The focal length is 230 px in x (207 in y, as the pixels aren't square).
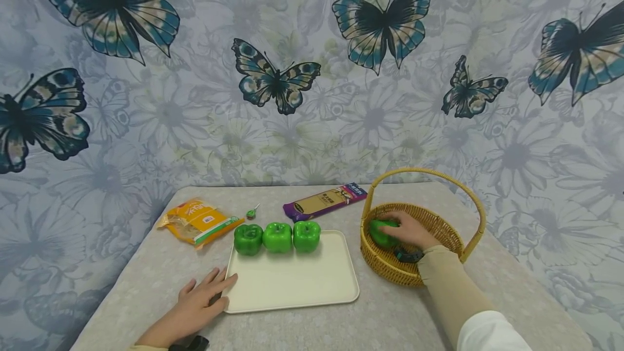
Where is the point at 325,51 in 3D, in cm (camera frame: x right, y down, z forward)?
(1.8, -35.8, 61.2)

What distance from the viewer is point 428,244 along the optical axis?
20.18 inches

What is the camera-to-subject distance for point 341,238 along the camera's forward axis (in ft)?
2.132

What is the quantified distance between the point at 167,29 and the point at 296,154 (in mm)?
483

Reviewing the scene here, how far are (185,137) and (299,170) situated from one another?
376 mm

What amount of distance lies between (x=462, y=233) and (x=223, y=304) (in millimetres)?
667

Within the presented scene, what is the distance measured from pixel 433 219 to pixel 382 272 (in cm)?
23.2

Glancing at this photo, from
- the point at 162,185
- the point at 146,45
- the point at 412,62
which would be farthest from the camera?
the point at 162,185

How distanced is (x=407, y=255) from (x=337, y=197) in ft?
1.035

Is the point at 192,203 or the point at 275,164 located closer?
the point at 192,203

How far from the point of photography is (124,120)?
58.1 cm

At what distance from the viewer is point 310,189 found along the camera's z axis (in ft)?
2.732

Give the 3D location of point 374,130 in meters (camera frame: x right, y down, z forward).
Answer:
(0.183, -0.160, 0.775)

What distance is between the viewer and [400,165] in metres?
0.881

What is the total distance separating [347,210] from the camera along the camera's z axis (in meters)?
0.755

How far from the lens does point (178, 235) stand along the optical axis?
2.055 ft

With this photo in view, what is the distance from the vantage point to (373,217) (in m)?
0.665

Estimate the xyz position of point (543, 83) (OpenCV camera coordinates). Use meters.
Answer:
(0.509, -0.228, 0.531)

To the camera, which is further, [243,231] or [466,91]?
[466,91]

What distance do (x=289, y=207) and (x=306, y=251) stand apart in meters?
0.181

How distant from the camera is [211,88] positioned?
640 millimetres

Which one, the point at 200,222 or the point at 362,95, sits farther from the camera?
the point at 362,95

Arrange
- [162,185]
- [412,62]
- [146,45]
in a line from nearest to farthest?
[146,45], [412,62], [162,185]
